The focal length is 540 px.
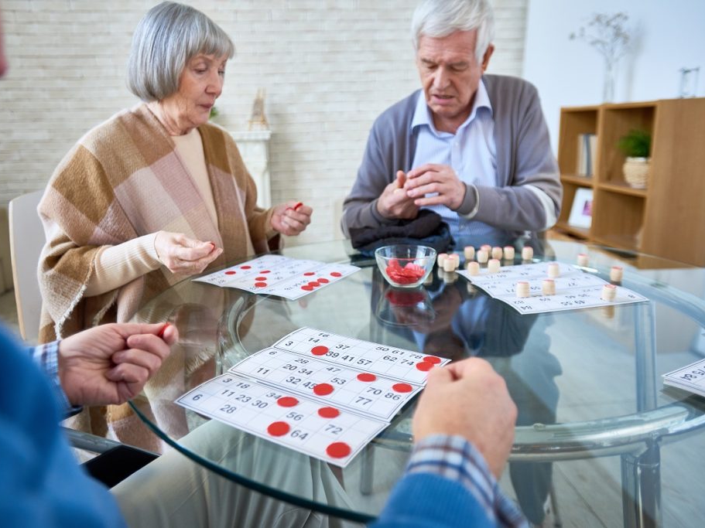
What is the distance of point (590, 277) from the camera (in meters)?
1.30

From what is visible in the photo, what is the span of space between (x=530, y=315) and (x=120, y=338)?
756 mm

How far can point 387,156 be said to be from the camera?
1.92 meters

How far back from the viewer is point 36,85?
4.13m

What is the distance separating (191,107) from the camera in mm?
1485

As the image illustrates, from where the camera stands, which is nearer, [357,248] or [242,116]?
[357,248]

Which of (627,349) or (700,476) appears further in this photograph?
(700,476)

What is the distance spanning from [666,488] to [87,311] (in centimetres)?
174

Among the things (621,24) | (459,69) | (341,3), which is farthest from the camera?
(341,3)

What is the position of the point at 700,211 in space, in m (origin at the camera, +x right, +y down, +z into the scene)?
(1.58, -0.24, 2.51)

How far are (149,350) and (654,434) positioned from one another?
705mm

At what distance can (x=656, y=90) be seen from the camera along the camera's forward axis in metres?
2.82

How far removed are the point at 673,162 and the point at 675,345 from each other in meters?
1.92

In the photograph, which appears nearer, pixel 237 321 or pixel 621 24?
pixel 237 321

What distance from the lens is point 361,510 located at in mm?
627

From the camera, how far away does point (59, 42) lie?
13.4ft

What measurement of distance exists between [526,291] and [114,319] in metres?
1.04

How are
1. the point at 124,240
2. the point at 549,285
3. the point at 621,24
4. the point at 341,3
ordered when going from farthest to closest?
the point at 341,3 > the point at 621,24 > the point at 124,240 > the point at 549,285

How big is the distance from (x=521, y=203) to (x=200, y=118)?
3.26ft

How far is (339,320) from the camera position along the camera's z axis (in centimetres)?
108

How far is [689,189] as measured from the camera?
2.53 meters

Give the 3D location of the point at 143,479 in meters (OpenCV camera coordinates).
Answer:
(-0.29, 0.30, 0.75)

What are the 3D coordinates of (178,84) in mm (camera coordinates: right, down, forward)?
(-465, -479, 1436)
